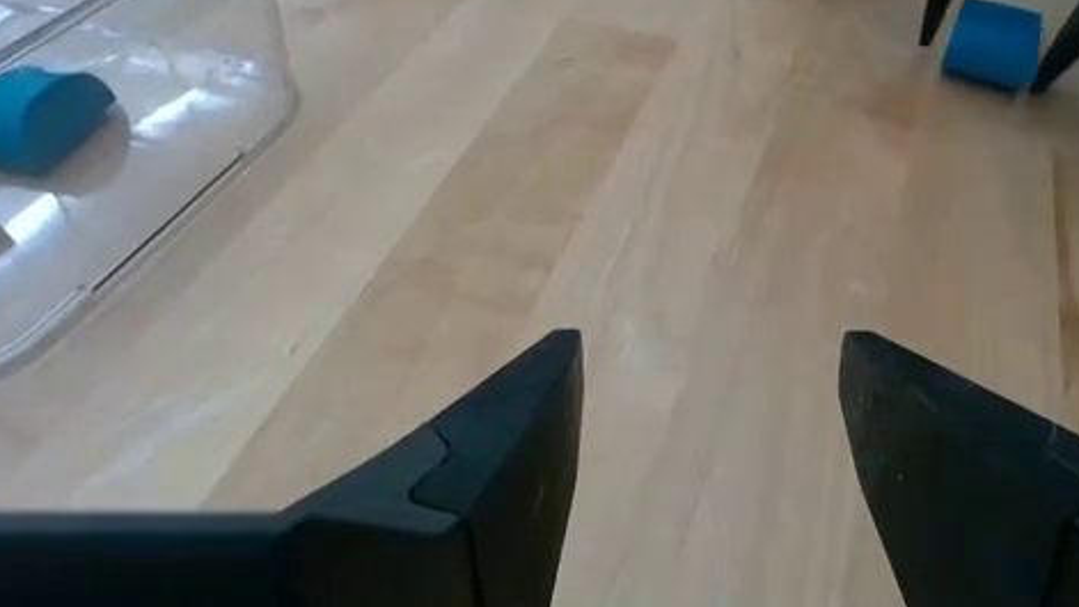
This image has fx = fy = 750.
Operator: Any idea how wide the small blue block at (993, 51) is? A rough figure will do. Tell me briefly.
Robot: 31 millimetres or so.
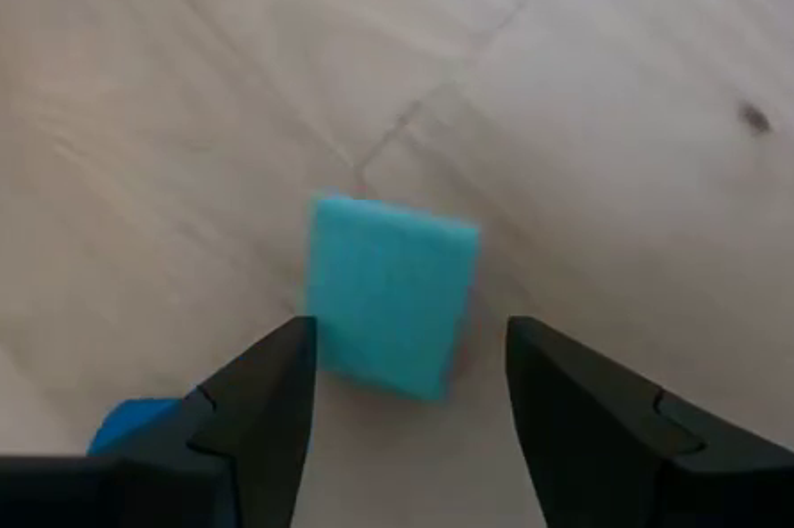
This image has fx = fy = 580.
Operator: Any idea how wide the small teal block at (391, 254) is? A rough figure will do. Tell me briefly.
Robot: 29 millimetres or so.
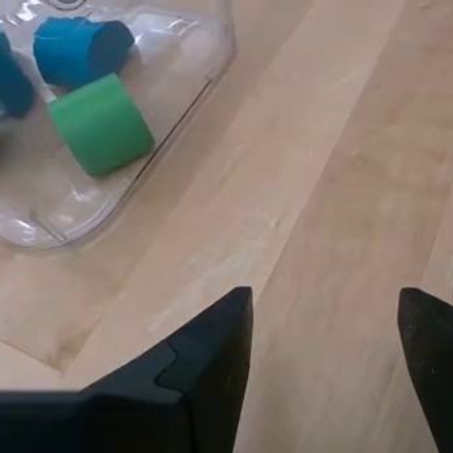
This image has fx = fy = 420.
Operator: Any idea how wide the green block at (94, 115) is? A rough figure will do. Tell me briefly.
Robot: 29 millimetres or so.
